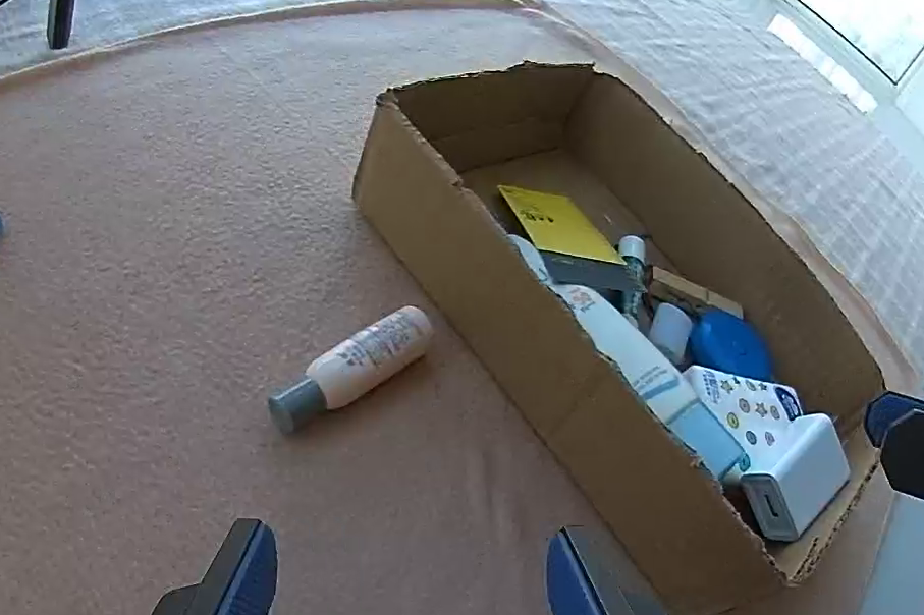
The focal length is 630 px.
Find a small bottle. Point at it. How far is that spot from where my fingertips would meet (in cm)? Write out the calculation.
Where the fingertips would meet: at (411, 530), depth ≈ 13.1 cm
Small bottle: at (348, 370), depth ≈ 23.0 cm
Ahead = object depth − fingertip depth = 23.0 − 13.1 = 9.9 cm
Right of the fingertips ≈ -2.3 cm
Down from the fingertips ≈ -3.4 cm
Total distance = √(ahead² + right² + down²) = √(9.9² + (-2.3)² + (-3.4)²) = 10.7 cm
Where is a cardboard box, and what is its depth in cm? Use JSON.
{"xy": [575, 131], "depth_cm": 36.0}
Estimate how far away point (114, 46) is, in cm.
32.3
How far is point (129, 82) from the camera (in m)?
0.309
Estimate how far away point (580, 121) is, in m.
0.355
